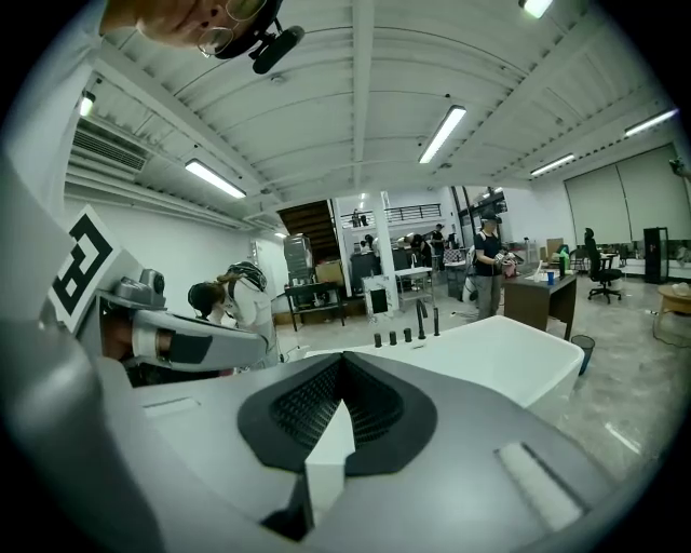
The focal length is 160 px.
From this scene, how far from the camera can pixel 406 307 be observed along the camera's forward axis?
3.375m

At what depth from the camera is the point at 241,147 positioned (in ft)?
5.331

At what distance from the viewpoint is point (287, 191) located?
10.492 ft

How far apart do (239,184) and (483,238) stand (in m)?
3.914

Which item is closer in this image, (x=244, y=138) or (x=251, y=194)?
(x=244, y=138)

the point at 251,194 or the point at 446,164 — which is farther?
the point at 251,194

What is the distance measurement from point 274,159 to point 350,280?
2.822 metres

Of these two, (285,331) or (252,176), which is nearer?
(252,176)

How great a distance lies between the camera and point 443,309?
280.3 centimetres

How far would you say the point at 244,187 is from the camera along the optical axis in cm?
256.6

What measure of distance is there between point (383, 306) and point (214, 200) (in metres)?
3.970

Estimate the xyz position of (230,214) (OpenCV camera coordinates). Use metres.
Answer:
(-2.854, -1.511, 3.498)

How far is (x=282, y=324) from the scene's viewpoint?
11.612ft

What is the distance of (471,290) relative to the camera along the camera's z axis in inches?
76.13

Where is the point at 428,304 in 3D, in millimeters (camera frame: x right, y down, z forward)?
(1805, 638, 3236)

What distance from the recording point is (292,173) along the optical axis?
2.575 m

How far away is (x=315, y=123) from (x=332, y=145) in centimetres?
50.1
